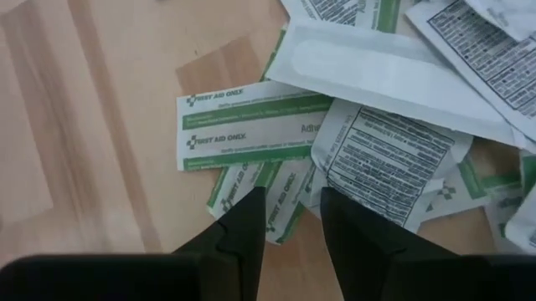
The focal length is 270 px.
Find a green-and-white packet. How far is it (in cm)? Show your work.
Position in the image: (286, 176)
Edges: (224, 171), (302, 206)
Size in the image = sqrt((302 - 224)^2 + (206 - 171)^2) = 85 px
Real size: about 3.5 cm
Distance = focal length * real size / size in the image = 270 * 3.5 / 85 = 11.1 cm
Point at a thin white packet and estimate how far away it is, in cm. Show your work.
Position in the image: (386, 155)
Edges: (324, 122), (442, 184)
Size in the image = sqrt((442 - 324)^2 + (184 - 122)^2) = 133 px
Real size: about 4.7 cm
Distance = focal length * real size / size in the image = 270 * 4.7 / 133 = 9.5 cm
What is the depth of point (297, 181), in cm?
10.8
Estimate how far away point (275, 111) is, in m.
0.11
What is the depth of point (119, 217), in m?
0.12
